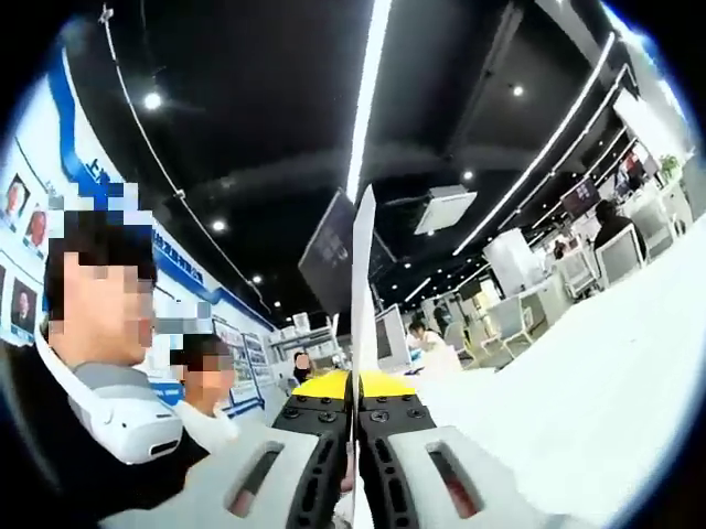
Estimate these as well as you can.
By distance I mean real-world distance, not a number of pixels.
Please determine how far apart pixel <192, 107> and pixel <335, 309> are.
approx. 1.86 m
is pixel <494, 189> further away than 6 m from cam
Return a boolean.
false
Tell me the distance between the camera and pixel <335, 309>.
approx. 1.13 m
